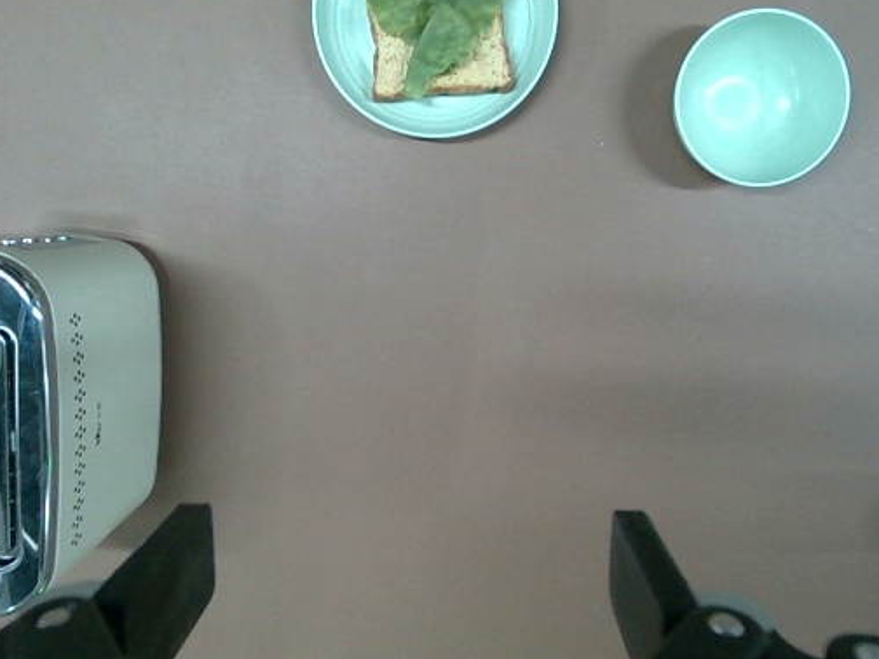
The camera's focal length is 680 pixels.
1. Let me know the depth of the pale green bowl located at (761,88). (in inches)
22.0
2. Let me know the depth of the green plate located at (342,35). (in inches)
22.0
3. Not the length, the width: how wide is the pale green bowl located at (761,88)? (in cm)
13.4
